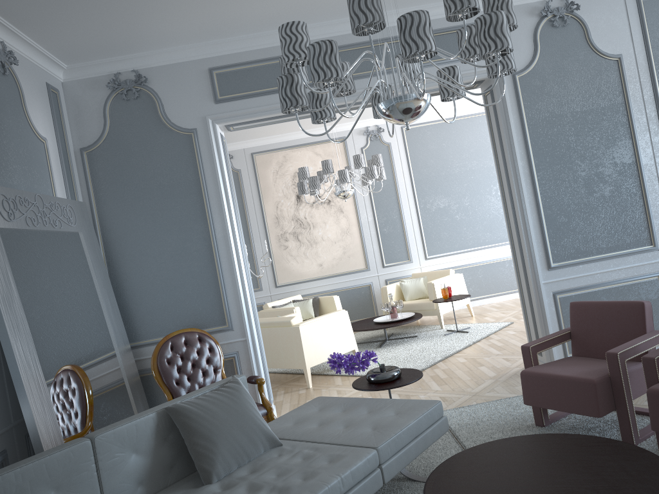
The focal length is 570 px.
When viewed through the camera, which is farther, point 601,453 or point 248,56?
point 248,56

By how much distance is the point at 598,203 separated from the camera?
411cm

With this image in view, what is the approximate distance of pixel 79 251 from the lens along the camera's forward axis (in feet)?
11.7

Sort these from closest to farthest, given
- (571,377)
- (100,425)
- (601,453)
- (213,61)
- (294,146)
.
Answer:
(601,453) < (571,377) < (100,425) < (213,61) < (294,146)

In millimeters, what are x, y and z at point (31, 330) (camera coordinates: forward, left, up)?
(2720, 1419, -448)

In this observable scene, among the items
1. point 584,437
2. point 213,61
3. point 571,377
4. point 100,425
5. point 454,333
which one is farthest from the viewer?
point 454,333

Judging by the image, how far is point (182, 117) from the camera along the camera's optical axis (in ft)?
13.2

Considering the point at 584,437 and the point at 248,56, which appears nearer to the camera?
the point at 584,437

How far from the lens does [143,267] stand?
3.99 meters

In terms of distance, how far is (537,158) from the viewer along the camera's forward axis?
13.5ft

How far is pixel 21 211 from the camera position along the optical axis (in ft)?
9.64

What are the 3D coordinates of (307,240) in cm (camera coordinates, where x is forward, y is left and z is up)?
(767, 30, -4)

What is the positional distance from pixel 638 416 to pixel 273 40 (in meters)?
3.27

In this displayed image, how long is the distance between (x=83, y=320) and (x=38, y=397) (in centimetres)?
80

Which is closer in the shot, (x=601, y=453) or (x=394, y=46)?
(x=601, y=453)

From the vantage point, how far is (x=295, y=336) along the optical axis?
506cm

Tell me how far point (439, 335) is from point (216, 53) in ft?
12.4

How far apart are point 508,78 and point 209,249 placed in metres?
2.46

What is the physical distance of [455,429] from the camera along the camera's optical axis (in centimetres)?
334

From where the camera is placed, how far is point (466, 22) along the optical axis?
4.10 meters

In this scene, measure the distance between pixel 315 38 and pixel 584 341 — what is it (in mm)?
2662

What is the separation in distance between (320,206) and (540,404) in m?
5.04

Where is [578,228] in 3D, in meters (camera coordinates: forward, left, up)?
(4.11, -1.79, 0.06)
